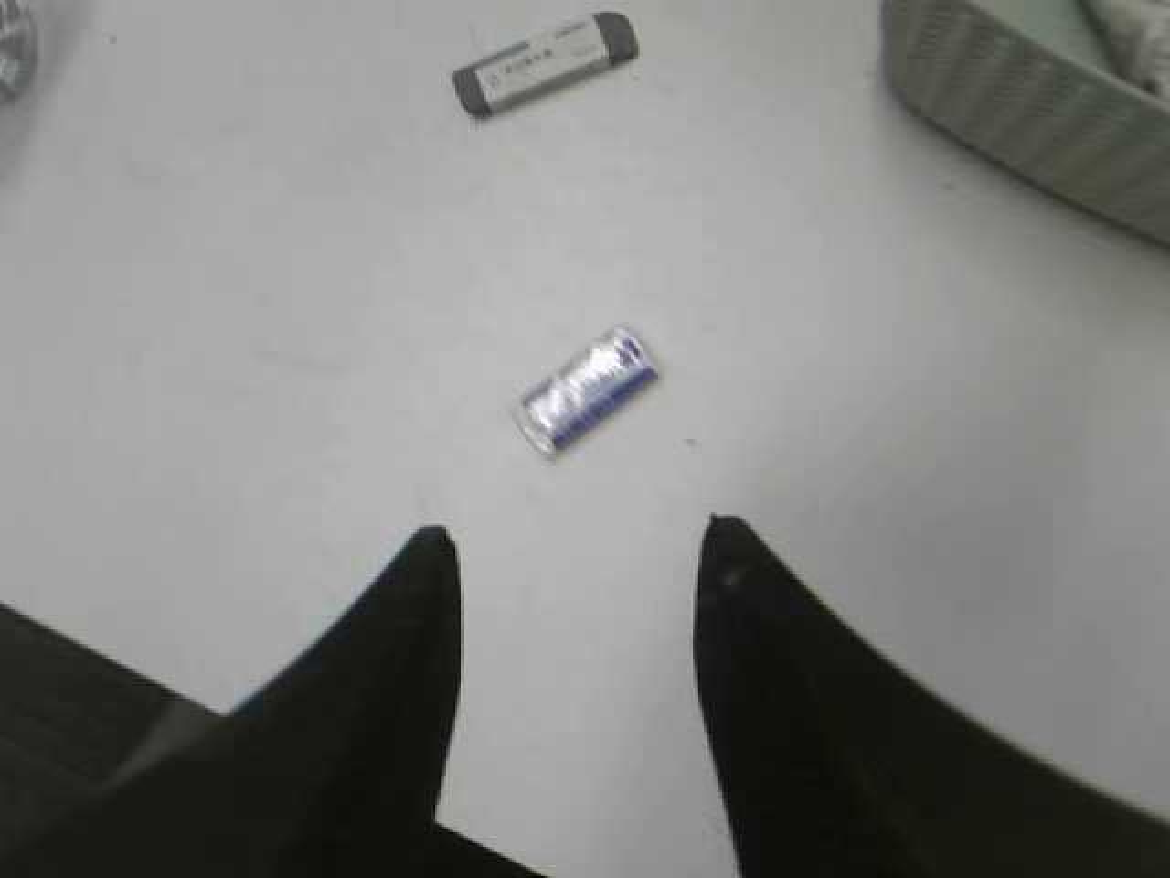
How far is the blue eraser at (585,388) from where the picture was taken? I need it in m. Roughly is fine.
0.31
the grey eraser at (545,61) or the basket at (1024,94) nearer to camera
basket
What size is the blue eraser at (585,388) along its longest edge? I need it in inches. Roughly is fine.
2
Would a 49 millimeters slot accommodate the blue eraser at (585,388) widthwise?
yep
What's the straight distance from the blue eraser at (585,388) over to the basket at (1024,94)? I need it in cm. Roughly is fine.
15
